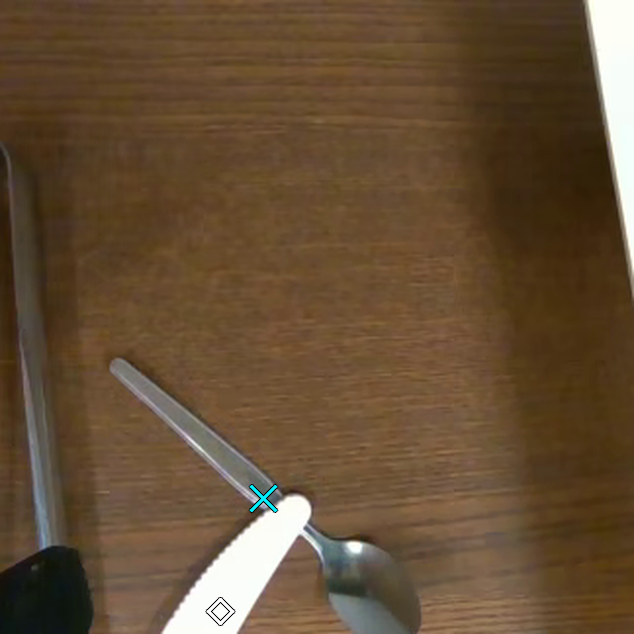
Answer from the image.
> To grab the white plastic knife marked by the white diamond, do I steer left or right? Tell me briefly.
Looks like left.
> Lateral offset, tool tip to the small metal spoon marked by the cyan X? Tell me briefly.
Maybe 46mm left.
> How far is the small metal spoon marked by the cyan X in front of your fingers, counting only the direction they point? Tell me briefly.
Roughly 108mm ahead of the tips.
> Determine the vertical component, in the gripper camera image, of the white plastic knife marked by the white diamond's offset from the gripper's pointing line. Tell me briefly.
104mm down.
